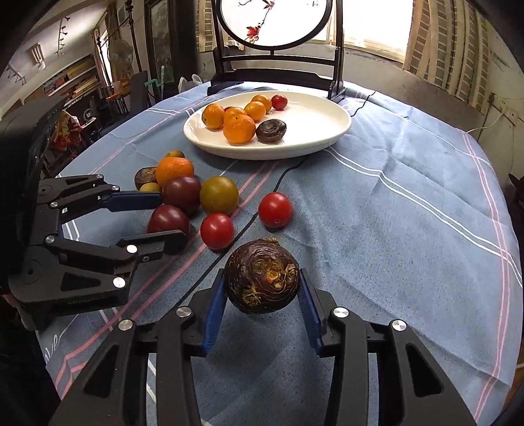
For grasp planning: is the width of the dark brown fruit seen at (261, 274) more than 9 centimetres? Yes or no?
No

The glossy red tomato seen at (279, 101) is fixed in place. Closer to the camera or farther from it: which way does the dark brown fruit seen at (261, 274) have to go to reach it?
Farther

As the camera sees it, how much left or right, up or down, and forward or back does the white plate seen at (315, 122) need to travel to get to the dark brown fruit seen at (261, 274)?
Left 8.7 centimetres, down 19.3 centimetres and back 19.3 centimetres

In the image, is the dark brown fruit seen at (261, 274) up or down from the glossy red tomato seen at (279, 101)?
Down

